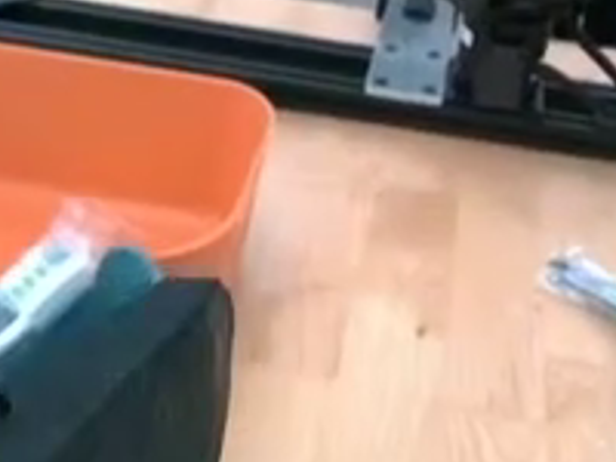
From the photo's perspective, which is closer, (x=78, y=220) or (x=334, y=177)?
(x=78, y=220)

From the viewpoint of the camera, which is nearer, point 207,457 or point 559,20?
point 207,457

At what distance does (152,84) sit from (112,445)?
42.7 centimetres

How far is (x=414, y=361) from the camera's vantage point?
458mm

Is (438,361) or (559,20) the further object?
(559,20)

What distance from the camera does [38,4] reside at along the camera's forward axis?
68.2cm

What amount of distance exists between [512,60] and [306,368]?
0.839ft

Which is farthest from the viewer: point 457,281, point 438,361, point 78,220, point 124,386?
point 457,281

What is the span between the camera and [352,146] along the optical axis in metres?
0.605

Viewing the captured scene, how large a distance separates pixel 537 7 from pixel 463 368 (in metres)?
0.238

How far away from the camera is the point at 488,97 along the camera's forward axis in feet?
2.017

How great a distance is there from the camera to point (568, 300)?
0.501 m

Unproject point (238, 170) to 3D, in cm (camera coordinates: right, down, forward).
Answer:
(-3.3, -3.0, 49.4)

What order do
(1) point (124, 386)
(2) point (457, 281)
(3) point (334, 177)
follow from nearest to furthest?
(1) point (124, 386) → (2) point (457, 281) → (3) point (334, 177)

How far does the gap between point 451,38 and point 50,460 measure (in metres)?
0.651

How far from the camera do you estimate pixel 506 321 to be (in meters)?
0.485

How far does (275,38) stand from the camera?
0.673 m

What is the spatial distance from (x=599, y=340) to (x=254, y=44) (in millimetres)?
315

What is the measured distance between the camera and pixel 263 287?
49.1 cm

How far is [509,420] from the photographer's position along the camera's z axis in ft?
1.417

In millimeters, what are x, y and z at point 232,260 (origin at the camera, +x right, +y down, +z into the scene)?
(-30, 11, 427)

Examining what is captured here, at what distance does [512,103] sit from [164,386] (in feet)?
1.822

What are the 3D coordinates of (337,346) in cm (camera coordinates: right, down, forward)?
(1.5, 5.1, 46.3)
